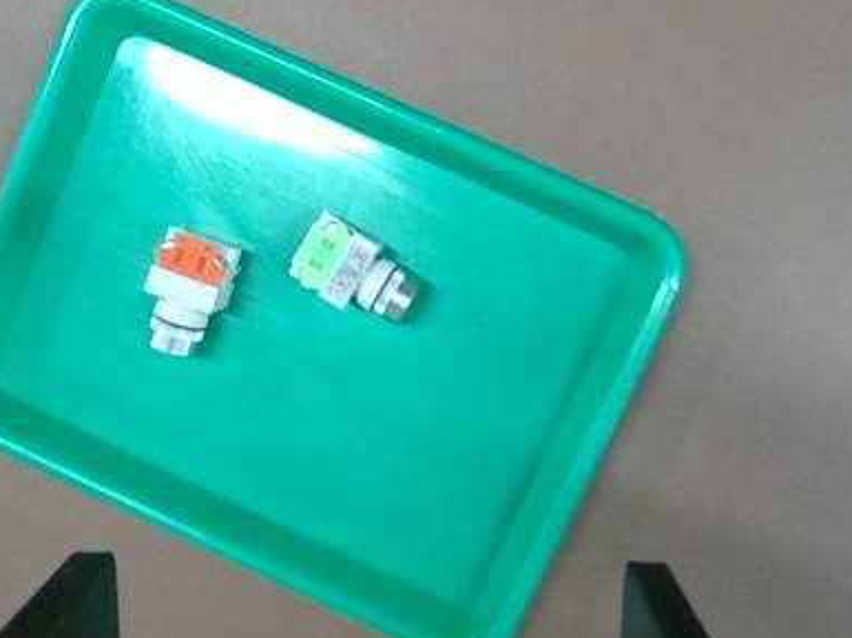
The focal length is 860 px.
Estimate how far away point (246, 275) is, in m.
0.46
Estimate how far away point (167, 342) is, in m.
0.44
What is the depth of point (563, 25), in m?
0.44
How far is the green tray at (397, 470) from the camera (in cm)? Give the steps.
Physical size ≈ 33.7 cm
Edges: (0, 194), (599, 459)
Apparent size = √((599 − 0)² + (459 − 194)²) = 655 px
Depth = focal length × physical size / apparent size = 860 × 33.7 / 655 = 44.2 cm
